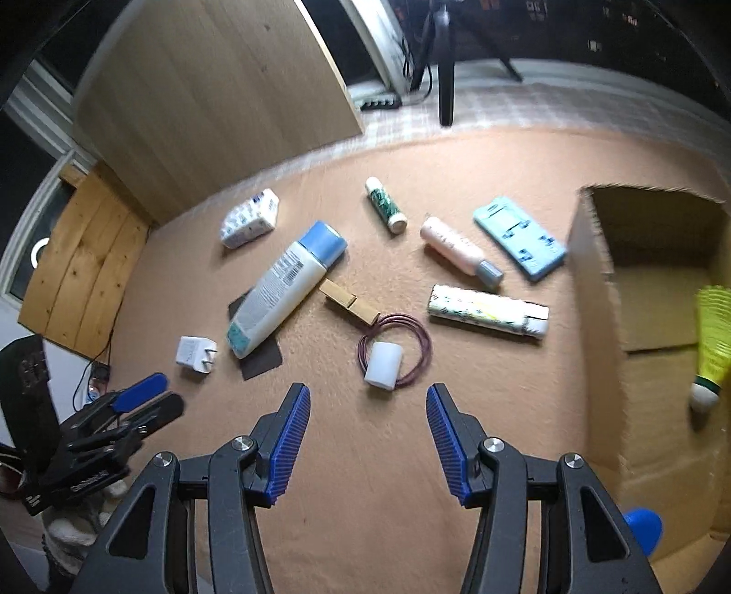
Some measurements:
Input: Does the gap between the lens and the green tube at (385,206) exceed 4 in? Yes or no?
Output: yes
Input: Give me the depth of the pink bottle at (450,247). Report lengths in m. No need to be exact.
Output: 0.19 m, roughly.
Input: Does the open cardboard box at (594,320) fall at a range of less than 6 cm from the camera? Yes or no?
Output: no
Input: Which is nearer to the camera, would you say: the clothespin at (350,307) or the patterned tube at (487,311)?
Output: the patterned tube
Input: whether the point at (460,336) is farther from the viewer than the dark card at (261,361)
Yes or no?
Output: no
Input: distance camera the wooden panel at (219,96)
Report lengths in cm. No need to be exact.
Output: It's about 27 cm away.
